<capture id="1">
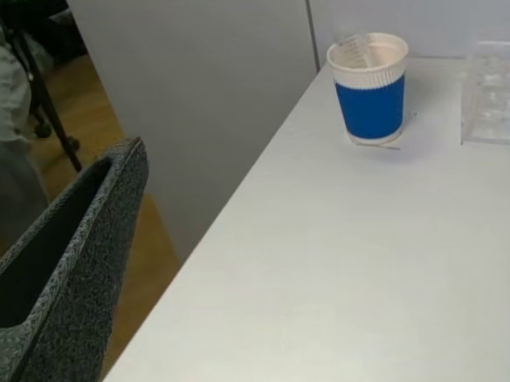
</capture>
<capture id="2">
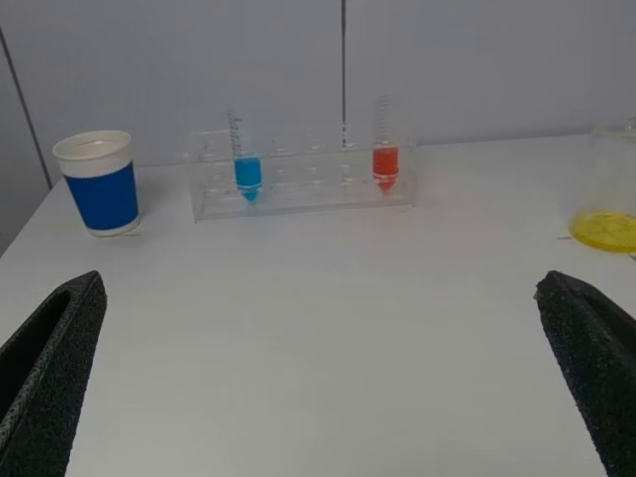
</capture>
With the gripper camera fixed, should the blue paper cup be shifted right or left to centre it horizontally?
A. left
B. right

B.

